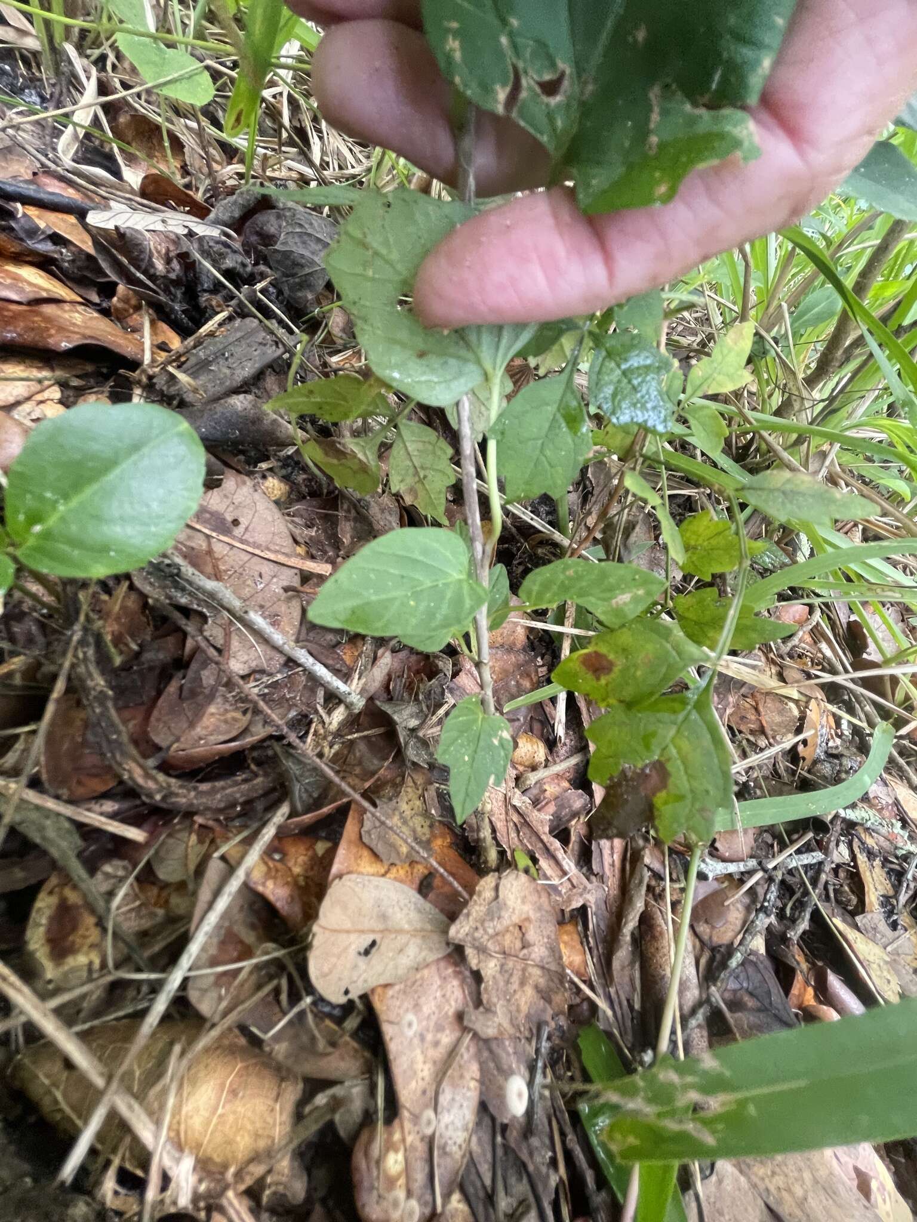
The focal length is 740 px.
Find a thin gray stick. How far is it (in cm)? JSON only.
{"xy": [171, 990], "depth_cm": 19.8}
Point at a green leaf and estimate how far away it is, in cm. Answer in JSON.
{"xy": [384, 290], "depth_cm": 17.7}
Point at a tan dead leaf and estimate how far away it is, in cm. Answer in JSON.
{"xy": [205, 1100], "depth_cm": 19.5}
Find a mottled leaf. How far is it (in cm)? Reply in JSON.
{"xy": [403, 589], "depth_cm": 17.4}
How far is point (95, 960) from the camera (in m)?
0.203
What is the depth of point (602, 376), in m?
0.200
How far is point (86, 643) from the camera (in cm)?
21.9
